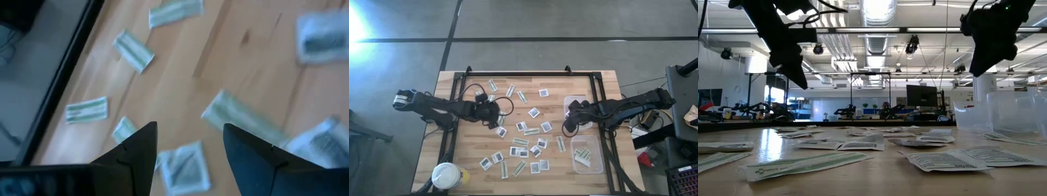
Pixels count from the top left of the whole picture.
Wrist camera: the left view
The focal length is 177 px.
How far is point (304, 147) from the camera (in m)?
0.175
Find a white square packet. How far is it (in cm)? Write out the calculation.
Position in the image: (185, 169)
Opposite edges: (161, 175), (207, 165)
Span in pixels = √((207 − 161)² + (175 − 165)²) = 47 px
Real span ≈ 6.0 cm
Depth = focal length × real span / span in pixels = 177 × 6.0 / 47 = 22.6 cm
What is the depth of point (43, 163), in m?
0.310
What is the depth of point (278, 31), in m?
0.207
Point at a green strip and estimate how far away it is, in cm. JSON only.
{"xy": [235, 117], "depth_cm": 20.5}
